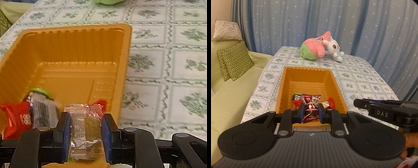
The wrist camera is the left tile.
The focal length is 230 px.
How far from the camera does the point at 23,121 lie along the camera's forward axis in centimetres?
29.7

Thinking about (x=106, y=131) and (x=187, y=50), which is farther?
(x=187, y=50)

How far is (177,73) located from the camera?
0.383 metres

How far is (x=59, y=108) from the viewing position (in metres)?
0.355

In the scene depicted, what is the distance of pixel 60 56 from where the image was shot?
0.445 m

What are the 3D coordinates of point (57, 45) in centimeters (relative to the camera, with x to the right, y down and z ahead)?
(-8.6, -7.2, 43.5)

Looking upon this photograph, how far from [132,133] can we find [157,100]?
0.262m

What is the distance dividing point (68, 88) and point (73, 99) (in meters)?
0.027

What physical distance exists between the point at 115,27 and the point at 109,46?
37 millimetres

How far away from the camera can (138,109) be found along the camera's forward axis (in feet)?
1.136

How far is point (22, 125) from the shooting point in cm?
29.4

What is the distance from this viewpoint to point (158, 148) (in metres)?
0.090

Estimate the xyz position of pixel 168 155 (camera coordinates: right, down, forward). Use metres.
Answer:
(0.026, 0.029, 0.089)

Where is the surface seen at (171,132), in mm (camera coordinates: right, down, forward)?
(92, 66, 306)

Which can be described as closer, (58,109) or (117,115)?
(117,115)

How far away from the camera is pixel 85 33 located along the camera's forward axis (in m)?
0.412

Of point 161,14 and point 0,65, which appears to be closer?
point 0,65

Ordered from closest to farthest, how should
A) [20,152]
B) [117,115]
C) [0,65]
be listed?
[20,152] < [117,115] < [0,65]

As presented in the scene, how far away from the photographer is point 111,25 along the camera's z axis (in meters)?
0.405

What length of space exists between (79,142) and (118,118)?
132 millimetres

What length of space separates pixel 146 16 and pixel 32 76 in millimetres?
286

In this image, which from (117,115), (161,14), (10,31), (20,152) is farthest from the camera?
(10,31)

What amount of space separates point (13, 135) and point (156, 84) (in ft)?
0.746
